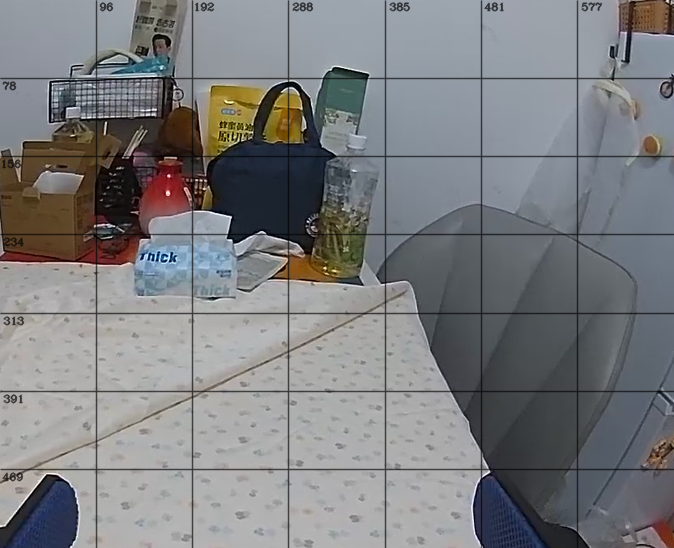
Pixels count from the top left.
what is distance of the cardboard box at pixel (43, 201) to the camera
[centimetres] 67.4 cm.
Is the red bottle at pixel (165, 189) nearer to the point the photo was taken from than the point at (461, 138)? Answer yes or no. Yes.
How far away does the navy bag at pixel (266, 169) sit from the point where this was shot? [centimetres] 82.9 cm.
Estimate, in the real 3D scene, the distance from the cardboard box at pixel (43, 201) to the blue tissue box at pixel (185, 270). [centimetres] 28.6 cm.
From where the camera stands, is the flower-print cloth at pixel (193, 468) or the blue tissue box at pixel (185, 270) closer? The flower-print cloth.
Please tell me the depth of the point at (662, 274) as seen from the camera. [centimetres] 102.3 cm.
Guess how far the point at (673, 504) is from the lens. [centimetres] 117.3 cm.
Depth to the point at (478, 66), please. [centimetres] 115.5 cm.
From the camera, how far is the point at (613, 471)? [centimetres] 108.5 cm.
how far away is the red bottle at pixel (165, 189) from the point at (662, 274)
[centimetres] 111.1 cm.
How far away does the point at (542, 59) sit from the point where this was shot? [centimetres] 116.9 cm.
